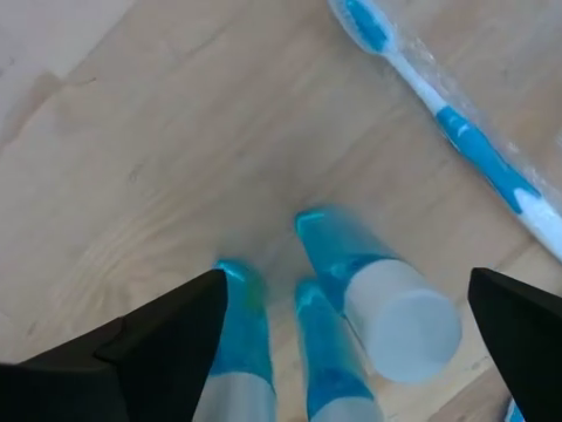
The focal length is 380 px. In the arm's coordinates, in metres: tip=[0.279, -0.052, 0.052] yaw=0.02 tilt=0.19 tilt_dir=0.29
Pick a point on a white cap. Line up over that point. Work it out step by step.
White cap: at (403, 317)
Where the gripper would land: (346, 280)
Error right in the image ≈ 0.004 m
Error up in the image ≈ 0.007 m (measured parallel to the ground, though from here the point appears below the landing spot)
Image right, in the arm's axes = (cos(yaw), sin(yaw)) = (cos(0.02), sin(0.02)) = (1.000, 0.020)
Image up, in the arm's axes = (-sin(yaw), cos(yaw)) = (-0.020, 1.000)
Move = error right × image right + error up × image up = 0.004 × (1.000, 0.020) + 0.007 × (-0.020, 1.000) = (0.004, 0.007) m
Goal = tip + move = (0.279, -0.052) + (0.004, 0.007) = (0.283, -0.045) m
Distance to move = √(0.004² + 0.007²) = 0.008 m
Lined up to begin with (within 0.02 m)? 0.008 < 0.02, so yes
